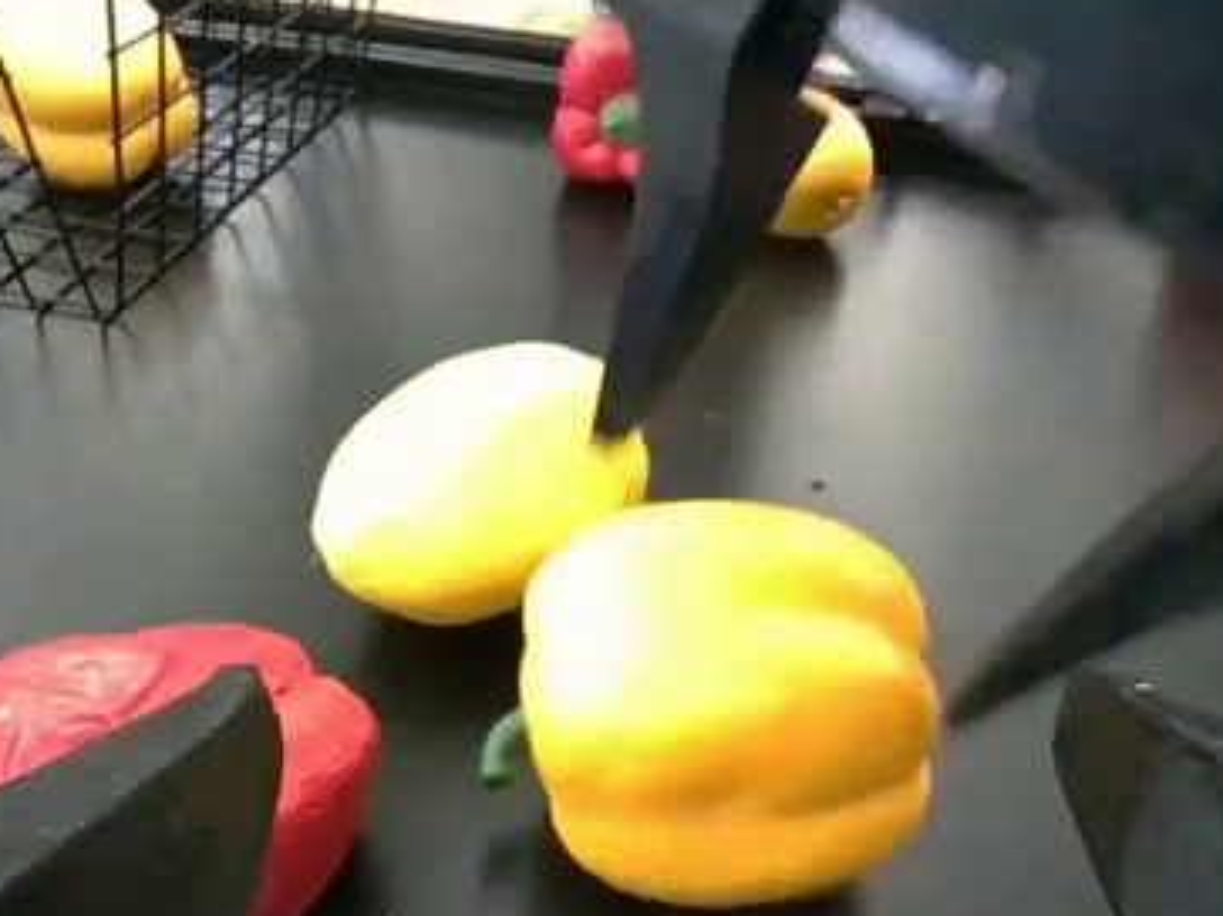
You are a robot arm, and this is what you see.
Let me check the distance from the yellow bell pepper at column 729, row 715 to the red pepper at column 594, row 106. Measure in inches. A rough figure will do. Number only. -> 14
open gripper how much for the yellow bell pepper at column 729, row 715, in inches? A rough figure will do. Number only. -> 3
In terms of depth, which comes first from the camera: the red pepper at column 594, row 106 or the yellow bell pepper at column 729, row 715? -> yellow bell pepper
